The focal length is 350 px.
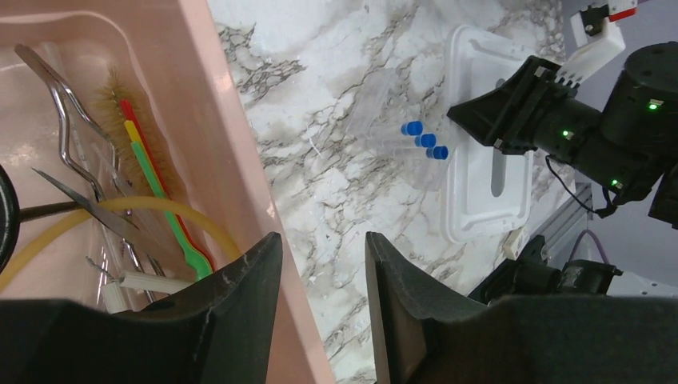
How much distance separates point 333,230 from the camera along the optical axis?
36.9cm

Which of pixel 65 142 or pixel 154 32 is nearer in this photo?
pixel 154 32

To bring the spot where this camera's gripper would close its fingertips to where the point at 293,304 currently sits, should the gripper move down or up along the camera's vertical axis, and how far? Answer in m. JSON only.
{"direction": "down", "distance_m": 0.036}

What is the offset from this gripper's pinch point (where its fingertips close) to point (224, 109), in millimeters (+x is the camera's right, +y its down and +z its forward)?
(-44, -56, 0)

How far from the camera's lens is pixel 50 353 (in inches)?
1.23

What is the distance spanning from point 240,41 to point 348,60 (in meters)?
0.113

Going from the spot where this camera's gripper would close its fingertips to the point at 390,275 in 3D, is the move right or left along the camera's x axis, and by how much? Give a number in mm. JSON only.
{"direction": "right", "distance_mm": 20}

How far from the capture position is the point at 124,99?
23.2 centimetres

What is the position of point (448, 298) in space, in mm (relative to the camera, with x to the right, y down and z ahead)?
(24, 23, 77)

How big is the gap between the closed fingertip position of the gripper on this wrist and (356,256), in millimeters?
247

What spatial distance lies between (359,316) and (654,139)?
1.049ft

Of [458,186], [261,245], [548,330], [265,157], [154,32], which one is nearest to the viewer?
[548,330]

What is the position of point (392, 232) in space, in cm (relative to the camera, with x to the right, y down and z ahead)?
(6.1, 4.4, 42.0)

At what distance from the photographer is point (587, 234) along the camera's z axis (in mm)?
772

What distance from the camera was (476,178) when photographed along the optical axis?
490mm

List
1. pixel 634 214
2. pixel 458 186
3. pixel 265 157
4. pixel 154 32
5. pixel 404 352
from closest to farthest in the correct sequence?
pixel 404 352 < pixel 154 32 < pixel 265 157 < pixel 458 186 < pixel 634 214

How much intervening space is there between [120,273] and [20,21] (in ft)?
0.518

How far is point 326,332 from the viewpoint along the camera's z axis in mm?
378

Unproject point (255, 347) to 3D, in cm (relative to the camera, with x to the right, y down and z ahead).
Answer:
(-2.4, 4.1, 9.4)

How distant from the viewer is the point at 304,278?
1.159 ft

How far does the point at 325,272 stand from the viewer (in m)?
0.368

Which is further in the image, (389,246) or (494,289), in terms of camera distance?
(494,289)

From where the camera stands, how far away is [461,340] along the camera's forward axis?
44 millimetres

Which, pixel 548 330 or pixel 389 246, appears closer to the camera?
pixel 548 330

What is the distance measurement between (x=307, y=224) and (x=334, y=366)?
0.171 metres

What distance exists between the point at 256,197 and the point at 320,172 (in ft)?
0.635

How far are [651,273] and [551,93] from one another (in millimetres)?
641
